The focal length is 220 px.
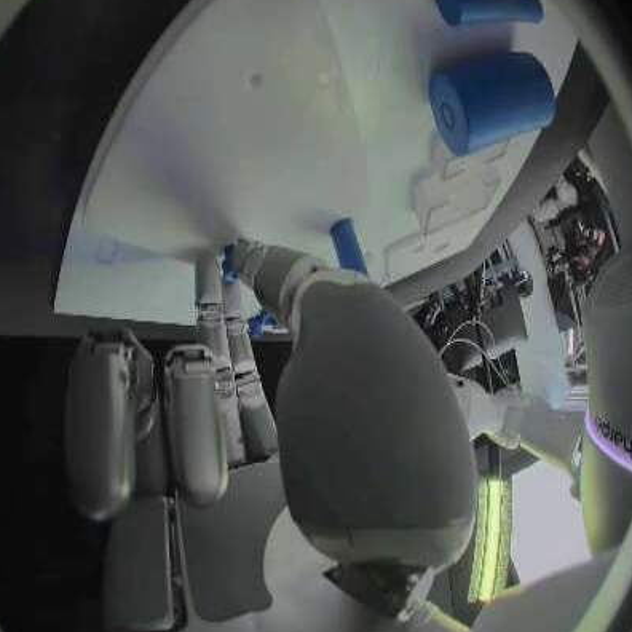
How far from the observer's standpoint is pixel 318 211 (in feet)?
0.407

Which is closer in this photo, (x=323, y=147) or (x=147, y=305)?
(x=323, y=147)

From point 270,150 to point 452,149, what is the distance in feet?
0.286

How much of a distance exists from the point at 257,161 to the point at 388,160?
0.077m

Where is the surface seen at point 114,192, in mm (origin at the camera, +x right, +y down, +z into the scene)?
(-78, -42, 56)

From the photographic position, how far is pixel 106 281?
0.342 ft

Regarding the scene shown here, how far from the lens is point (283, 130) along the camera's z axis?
0.245ft

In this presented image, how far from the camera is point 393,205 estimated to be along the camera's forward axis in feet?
0.510

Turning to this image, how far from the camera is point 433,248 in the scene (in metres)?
0.262

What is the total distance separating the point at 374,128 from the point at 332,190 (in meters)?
0.036

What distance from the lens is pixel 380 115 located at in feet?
0.276

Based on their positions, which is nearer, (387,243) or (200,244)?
(200,244)

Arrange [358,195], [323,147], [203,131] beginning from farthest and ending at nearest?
[358,195], [323,147], [203,131]

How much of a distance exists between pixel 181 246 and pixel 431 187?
6.59 inches

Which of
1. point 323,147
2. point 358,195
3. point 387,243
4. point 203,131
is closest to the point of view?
point 203,131

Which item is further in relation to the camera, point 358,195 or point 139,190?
point 358,195

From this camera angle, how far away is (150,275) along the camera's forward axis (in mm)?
125

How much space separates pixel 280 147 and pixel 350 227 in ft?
0.223

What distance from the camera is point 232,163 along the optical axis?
0.077 metres

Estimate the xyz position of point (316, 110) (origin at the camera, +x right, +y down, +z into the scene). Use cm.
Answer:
(0.2, -6.6, 7.3)

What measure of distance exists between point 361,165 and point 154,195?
10.3 cm

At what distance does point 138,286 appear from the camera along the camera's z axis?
0.420 ft

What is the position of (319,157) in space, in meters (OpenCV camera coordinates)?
(0.003, -0.060, 0.093)
